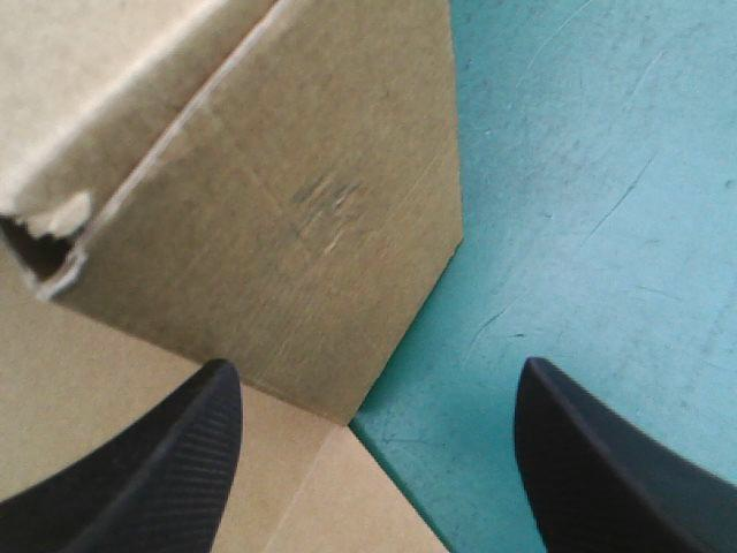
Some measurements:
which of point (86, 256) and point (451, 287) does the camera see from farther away Point (451, 287)
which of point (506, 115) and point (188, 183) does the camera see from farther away Point (506, 115)
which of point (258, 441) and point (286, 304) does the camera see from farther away Point (258, 441)
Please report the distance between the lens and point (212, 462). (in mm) Approx. 103 millimetres
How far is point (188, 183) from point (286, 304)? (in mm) Approx. 56 millimetres
